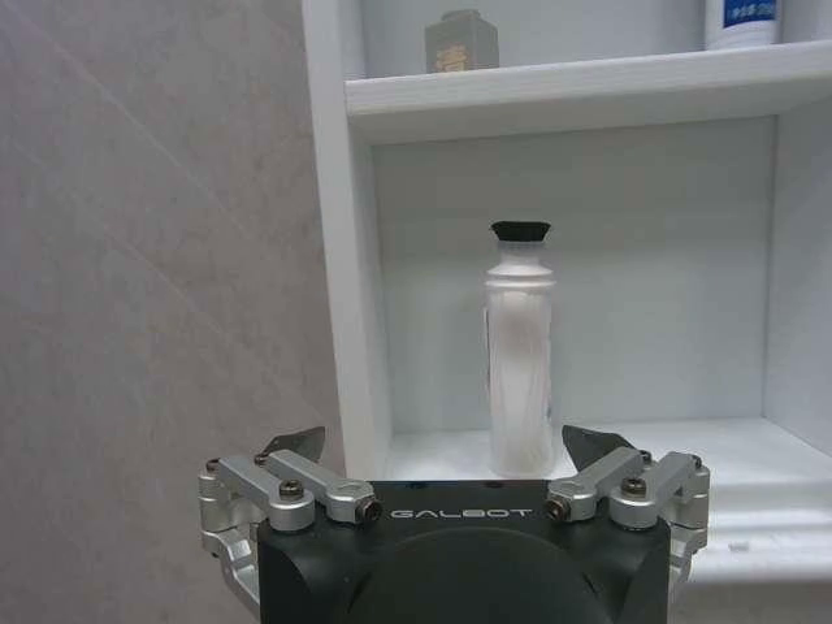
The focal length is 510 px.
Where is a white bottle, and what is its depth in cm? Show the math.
Position in the image: (519, 358)
Edges: (488, 349), (550, 349)
Apparent size = 550 - 488 = 62 px
True size ≈ 3.5 cm
Depth = focal length × true size / apparent size = 510 × 3.5 / 62 = 28.8 cm
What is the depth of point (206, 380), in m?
0.39
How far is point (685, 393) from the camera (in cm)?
36.0
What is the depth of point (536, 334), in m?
0.28
